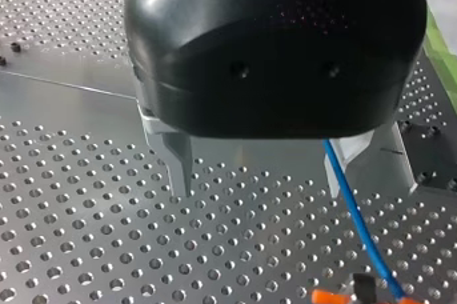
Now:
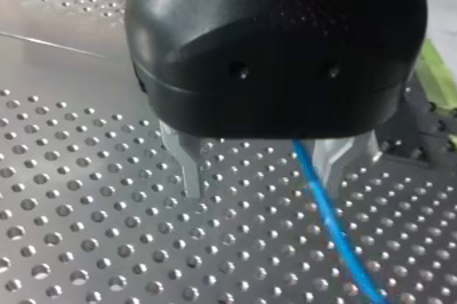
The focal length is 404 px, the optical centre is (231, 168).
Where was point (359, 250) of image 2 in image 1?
[394, 274]
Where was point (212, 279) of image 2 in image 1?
[259, 296]
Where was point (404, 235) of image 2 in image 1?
[439, 260]
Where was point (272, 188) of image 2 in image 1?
[312, 217]
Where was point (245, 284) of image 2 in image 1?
[289, 301]
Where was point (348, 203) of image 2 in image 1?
[385, 231]
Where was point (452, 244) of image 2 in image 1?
out of view
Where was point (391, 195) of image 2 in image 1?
[426, 223]
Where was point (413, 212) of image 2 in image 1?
[449, 240]
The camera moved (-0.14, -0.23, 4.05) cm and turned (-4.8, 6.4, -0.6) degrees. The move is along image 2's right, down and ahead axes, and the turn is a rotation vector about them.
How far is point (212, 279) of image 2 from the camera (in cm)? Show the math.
Same point in image 1: (259, 296)
Lens distortion: small
Without the rotation = (259, 296) rotated by (4.8, -6.4, 0.6) degrees = (213, 260)
Shift in y = 260 - 279 = -19 px
Pixels from centre = 260 - 168 = 92 px
Depth = (focal length * move down - pixels from centre * move ahead) / shift = (404 * (-0.23) - 92 * 4.05) / (-19) = (-92.92 - 372.6) / (-19) = -465.52 / (-19) = 24.5 cm
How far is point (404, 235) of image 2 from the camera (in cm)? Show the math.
Same point in image 1: (439, 260)
Lens distortion: small
Without the rotation = (439, 260) rotated by (4.8, -6.4, 0.6) degrees = (381, 223)
Shift in x = 381 - 404 = -23 px
Pixels from centre = 381 - 231 = 150 px
Depth = (focal length * move right - pixels from centre * move ahead) / shift = (404 * (-0.14) - 150 * 4.05) / (-23) = (-56.56 - 607.5) / (-23) = -664.06 / (-23) = 28.9 cm
